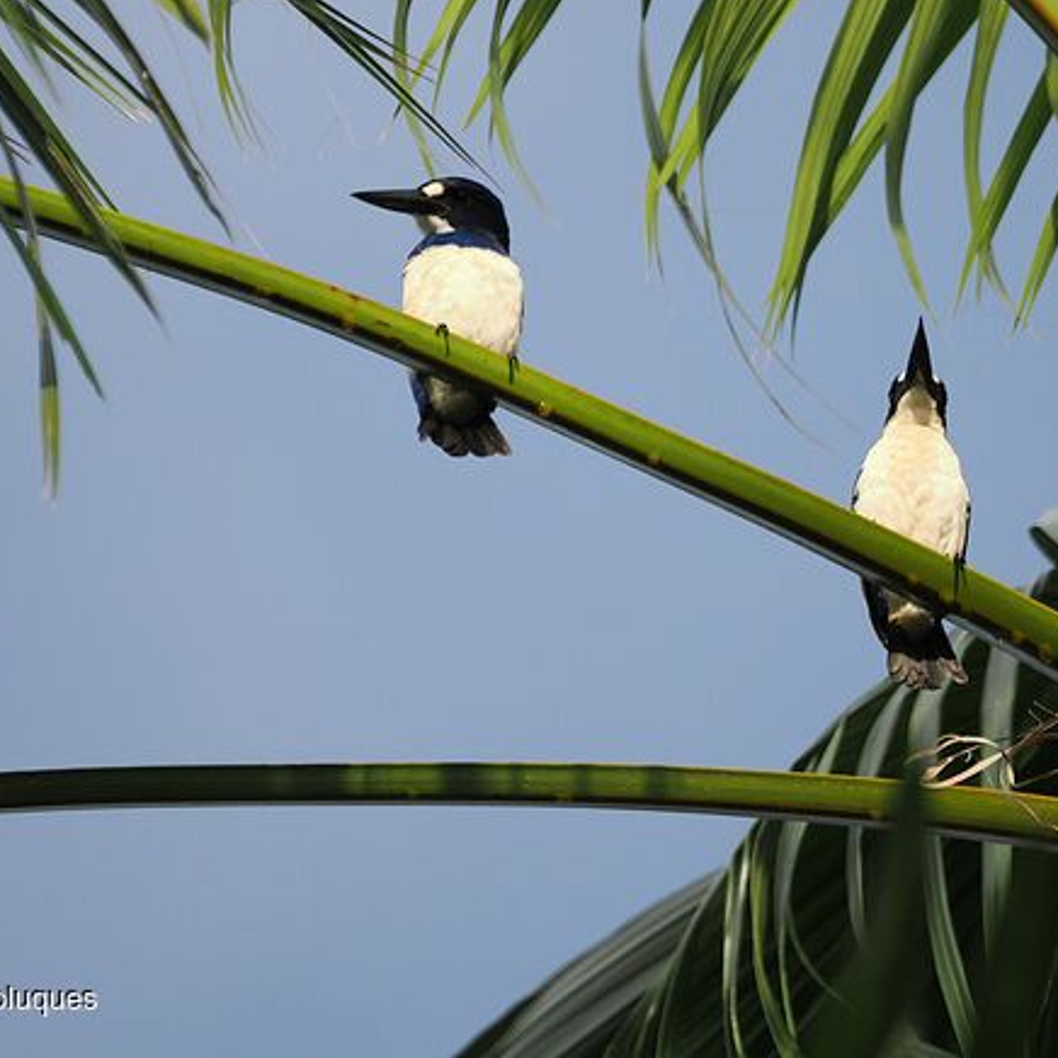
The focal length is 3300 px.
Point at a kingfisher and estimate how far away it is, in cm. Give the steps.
Pixel: (918, 515)
Edge pixels: (918, 321), (918, 685)
Size in pixels = 685 - 321 = 364 px
Actual size: about 18.5 cm
Depth = focal length * actual size / size in pixels = 3300 * 18.5 / 364 = 167.7 cm
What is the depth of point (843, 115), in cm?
143.0
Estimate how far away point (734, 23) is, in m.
1.442
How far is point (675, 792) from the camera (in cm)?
115.2
